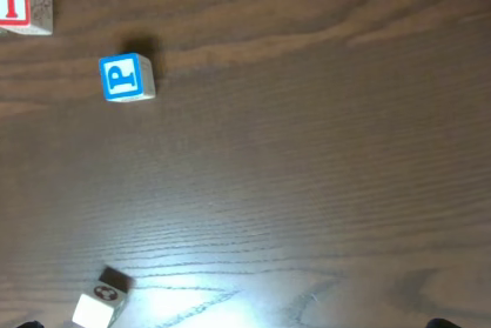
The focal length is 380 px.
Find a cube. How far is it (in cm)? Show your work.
Location: (127, 68)
Opposite edges: (123, 54), (131, 100)
Span in pixels = √((131 − 123)² + (100 − 54)²) = 47 px
Real span ≈ 3.2 cm
Distance = focal length × real span / span in pixels = 380 × 3.2 / 47 = 25.9 cm
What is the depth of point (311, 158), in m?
0.299
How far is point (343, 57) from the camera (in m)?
0.280
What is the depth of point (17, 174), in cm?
33.5
